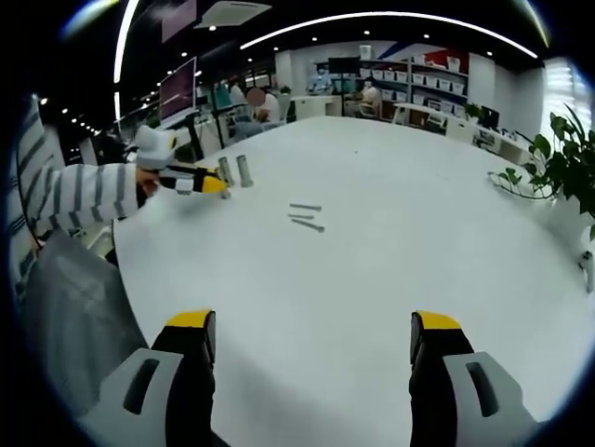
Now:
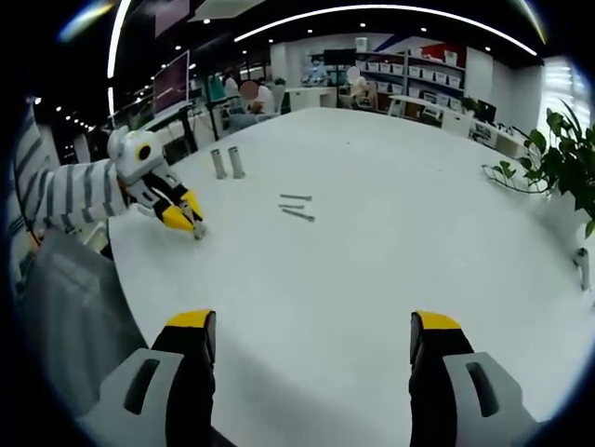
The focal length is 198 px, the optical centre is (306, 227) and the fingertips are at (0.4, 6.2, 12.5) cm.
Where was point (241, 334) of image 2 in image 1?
[241, 336]
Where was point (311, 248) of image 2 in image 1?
[320, 257]
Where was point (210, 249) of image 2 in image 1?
[215, 254]
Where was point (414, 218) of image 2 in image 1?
[421, 227]
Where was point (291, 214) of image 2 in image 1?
[300, 224]
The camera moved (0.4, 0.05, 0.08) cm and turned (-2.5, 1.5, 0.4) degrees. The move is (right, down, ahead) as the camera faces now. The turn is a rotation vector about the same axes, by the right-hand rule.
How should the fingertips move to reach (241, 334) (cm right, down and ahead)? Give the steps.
Match in image 1: (241, 336)
Lens distortion: too large to triangulate
Depth by eye ≈ 15.8 cm
Right of the camera ≈ -6.1 cm
Down from the camera ≈ 10.0 cm
From the fingertips = (right, down, depth) - fingertips = (-6.1, 10.0, 15.8) - (0.4, 6.2, 12.5) = (-6.5, 3.8, 3.3) cm
Between the fingers? no
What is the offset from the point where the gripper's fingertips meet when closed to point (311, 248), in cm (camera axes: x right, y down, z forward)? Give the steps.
Match in image 1: (320, 257)
Lens distortion: small
With the camera's turn undone = (320, 257) rotated by (2.5, -1.5, -0.4) degrees = (315, 248)
Disparity in x = 315 - 311 = 4 px, too small to triangulate
Depth by eye ≈ 23.4 cm
Right of the camera = (x - centre x) · depth / focal length = (311 - 306) · 23.4 / 198 = 0.6 cm
Down from the camera = (y - centre y) · depth / focal length = (248 - 227) · 23.4 / 198 = 2.5 cm
From the fingertips = (right, down, depth) - fingertips = (0.6, 2.5, 23.4) - (0.4, 6.2, 12.5) = (0.2, -3.7, 10.9) cm
Between the fingers? no
